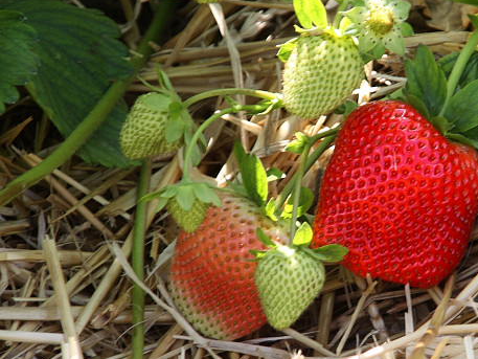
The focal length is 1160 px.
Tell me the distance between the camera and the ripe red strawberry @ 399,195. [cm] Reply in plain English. Somewhere near 27.5 cm.
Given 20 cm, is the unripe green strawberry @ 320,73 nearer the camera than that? no
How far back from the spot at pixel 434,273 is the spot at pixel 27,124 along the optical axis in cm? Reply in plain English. It's 5.4 cm farther away.
